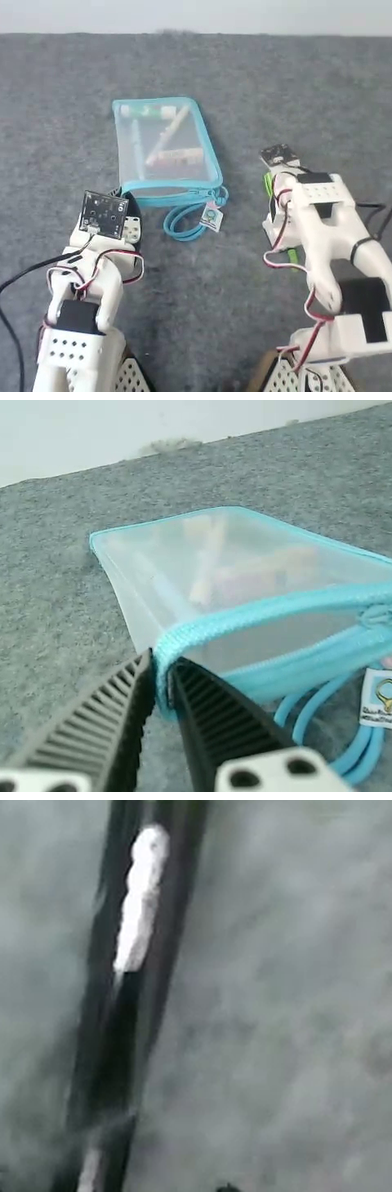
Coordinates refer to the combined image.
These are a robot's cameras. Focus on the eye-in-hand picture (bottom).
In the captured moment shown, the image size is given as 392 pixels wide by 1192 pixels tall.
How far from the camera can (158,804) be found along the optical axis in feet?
0.305

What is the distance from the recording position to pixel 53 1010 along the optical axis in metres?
0.106

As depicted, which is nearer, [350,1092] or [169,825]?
[169,825]

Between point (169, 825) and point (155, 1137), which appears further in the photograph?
point (155, 1137)

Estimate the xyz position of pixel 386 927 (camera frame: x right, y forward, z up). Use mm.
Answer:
(23, 107, 8)

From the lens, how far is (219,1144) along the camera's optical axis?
0.116 metres

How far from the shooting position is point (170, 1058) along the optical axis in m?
0.111

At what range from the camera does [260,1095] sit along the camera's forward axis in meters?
0.114

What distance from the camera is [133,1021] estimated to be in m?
0.103

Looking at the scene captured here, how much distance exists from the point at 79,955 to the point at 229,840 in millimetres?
23

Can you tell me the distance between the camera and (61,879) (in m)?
0.100

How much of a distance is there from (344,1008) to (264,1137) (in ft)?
0.071

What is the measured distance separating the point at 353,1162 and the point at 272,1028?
0.025m

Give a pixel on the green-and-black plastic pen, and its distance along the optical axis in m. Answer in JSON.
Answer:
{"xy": [136, 946], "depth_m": 0.099}

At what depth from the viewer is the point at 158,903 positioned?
9.7cm

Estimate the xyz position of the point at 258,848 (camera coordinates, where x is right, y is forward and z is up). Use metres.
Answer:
(0.007, 0.102, 0.017)
